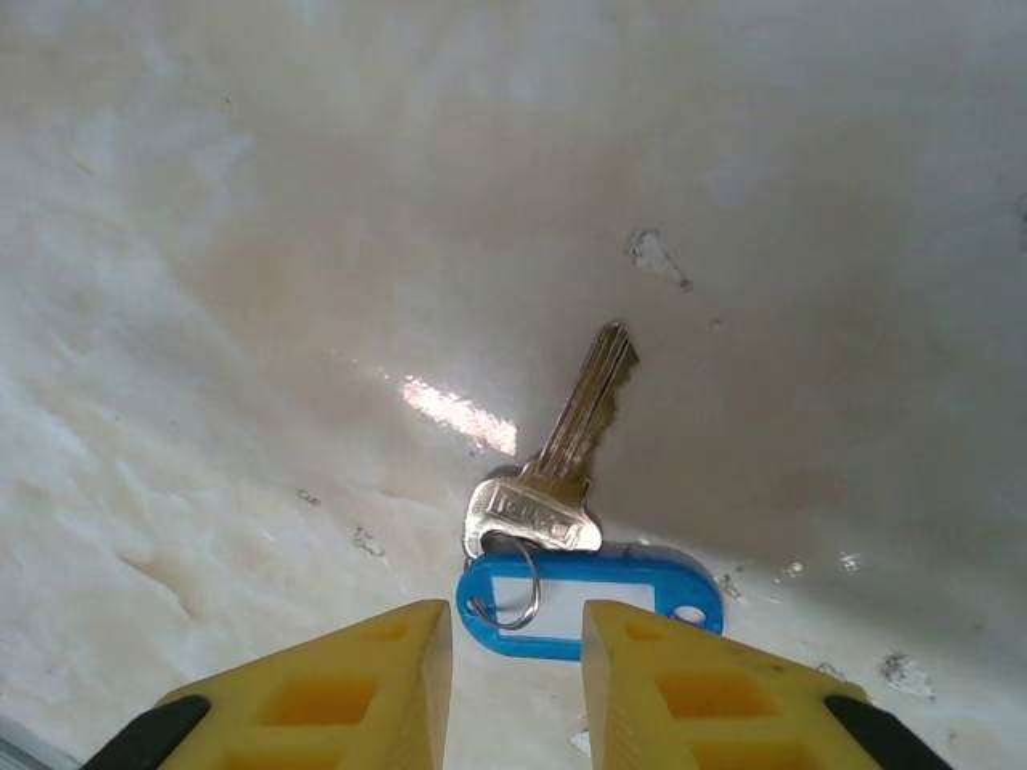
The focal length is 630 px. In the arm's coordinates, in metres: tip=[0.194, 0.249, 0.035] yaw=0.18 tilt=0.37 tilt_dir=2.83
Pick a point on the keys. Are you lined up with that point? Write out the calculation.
Keys: pixel (567, 449)
Where the gripper would land: (559, 551)
Error right in the picture ≈ 0.001 m
Error up in the picture ≈ 0.019 m
Picture right, in the arm's axes = (cos(yaw), sin(yaw)) = (cos(0.18), sin(0.18)) = (0.984, 0.179)
Picture up, in the arm's axes = (-sin(yaw), cos(yaw)) = (-0.179, 0.984)
Move = error right × picture right + error up × picture up = 0.001 × (0.984, 0.179) + 0.019 × (-0.179, 0.984) = (-0.002, 0.019) m
New position = tip + move = (0.194, 0.249) + (-0.002, 0.019) = (0.192, 0.268) m
Length of the move = √((-0.002)² + 0.019²) = 0.019 m
Lined up (within 0.02 m)? 0.019 < 0.02, so yes
